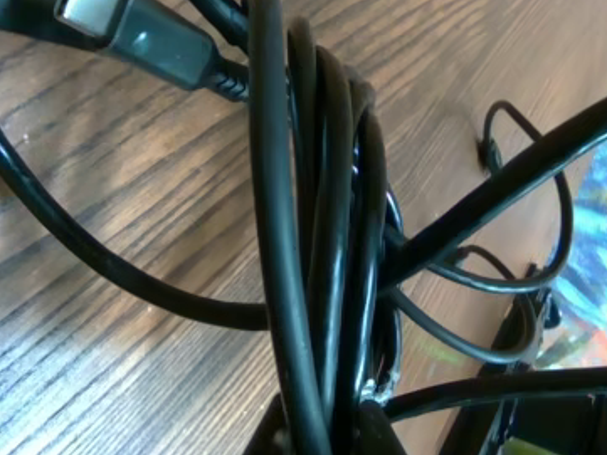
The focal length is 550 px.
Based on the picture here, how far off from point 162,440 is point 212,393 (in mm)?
21

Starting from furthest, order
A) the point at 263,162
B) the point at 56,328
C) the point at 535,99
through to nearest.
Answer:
the point at 535,99, the point at 56,328, the point at 263,162

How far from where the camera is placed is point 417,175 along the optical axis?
0.276m

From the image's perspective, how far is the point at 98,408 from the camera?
143 millimetres

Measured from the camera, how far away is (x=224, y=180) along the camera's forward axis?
163 mm

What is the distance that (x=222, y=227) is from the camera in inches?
6.55

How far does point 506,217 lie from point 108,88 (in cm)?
38.2

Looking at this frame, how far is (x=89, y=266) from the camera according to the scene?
0.125 metres

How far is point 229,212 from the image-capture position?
16.7 centimetres

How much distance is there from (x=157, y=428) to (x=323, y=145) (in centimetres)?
11.3

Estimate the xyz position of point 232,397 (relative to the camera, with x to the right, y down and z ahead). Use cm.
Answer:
(-2.4, 5.9, 19.0)

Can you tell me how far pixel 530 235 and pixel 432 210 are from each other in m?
0.285

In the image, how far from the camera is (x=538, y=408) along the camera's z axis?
442 millimetres

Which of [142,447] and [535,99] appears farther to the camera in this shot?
[535,99]

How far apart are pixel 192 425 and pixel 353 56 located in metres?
0.141

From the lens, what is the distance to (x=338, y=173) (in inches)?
3.43

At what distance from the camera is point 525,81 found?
0.398m

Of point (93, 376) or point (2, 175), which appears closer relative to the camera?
point (2, 175)

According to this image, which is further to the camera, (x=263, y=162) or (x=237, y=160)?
(x=237, y=160)

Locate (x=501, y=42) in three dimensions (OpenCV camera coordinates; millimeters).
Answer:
(125, -116, 337)

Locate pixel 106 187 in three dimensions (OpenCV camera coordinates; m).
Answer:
(-0.046, -0.009, 0.131)

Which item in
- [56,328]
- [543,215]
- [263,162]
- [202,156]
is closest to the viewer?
[263,162]
